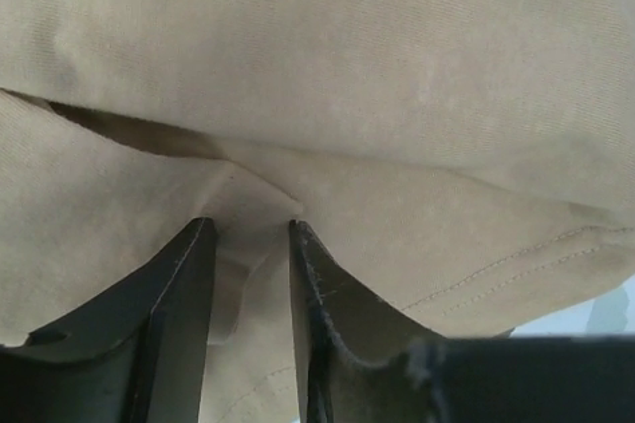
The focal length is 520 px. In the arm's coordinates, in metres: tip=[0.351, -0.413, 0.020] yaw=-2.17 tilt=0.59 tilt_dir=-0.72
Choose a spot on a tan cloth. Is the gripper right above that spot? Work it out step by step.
Tan cloth: pixel (411, 24)
Spot straight below the gripper: (250, 229)
Error right in the image: about 0.037 m
Error up in the image: about 0.057 m
Image right, in the arm's axes = (cos(yaw), sin(yaw)) = (cos(-2.17), sin(-2.17)) = (-0.564, -0.826)
Image up, in the arm's axes = (-sin(yaw), cos(yaw)) = (0.826, -0.564)
Move = error right * image right + error up * image up = 0.037 * (-0.564, -0.826) + 0.057 * (0.826, -0.564) = (0.026, -0.063) m
Goal = tip + move = (0.351, -0.413) + (0.026, -0.063) = (0.377, -0.476) m
Length of the move = sqrt(0.026^2 + (-0.063)^2) = 0.068 m
Lined up (within 0.02 m)? 0.068 >= 0.02, so no
